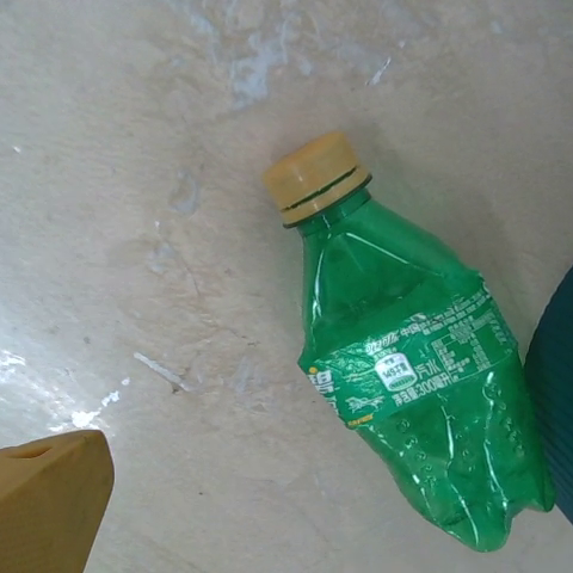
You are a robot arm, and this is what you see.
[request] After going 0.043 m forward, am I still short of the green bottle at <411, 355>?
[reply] yes
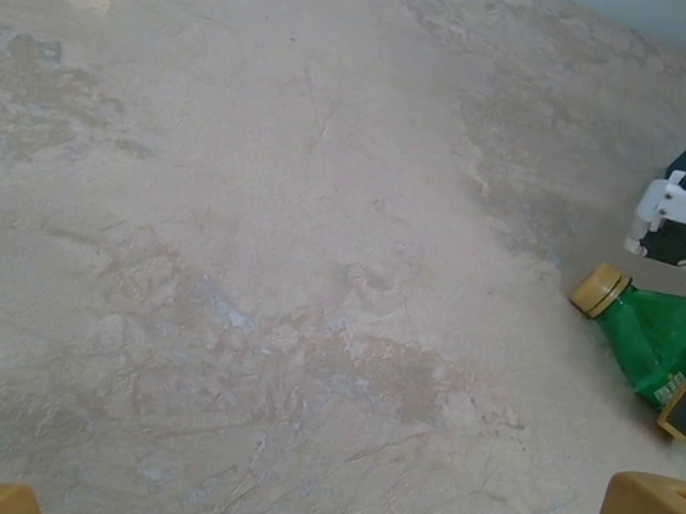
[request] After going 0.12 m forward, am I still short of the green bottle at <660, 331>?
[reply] yes
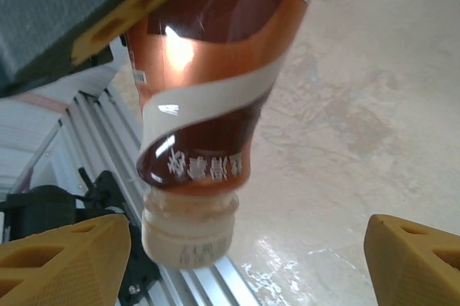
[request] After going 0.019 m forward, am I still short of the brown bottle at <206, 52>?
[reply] no
